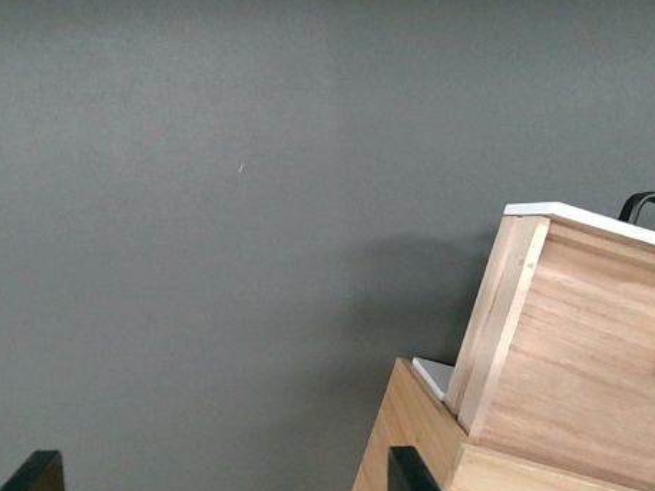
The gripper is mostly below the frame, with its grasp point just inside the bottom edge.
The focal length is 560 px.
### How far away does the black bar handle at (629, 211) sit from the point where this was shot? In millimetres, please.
Roughly 422 millimetres from the viewpoint.

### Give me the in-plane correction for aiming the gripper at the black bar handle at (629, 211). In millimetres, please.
The move is 290 millimetres to the right and 88 millimetres up.

